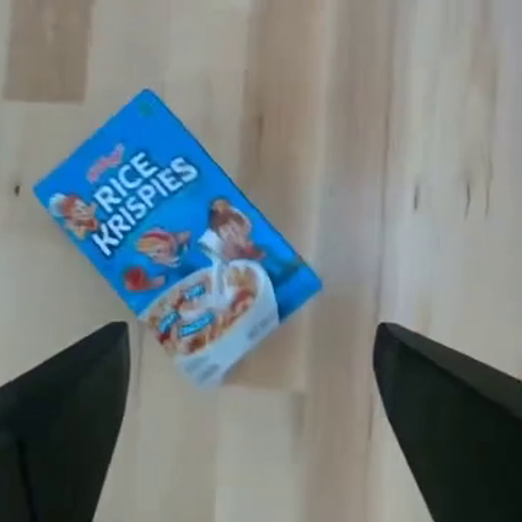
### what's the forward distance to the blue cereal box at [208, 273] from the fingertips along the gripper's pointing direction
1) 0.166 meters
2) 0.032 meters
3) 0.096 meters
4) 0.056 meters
3

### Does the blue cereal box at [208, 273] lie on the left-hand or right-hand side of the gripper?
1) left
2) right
1

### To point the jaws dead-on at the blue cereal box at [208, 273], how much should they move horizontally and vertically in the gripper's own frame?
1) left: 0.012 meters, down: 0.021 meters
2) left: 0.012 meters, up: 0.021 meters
1

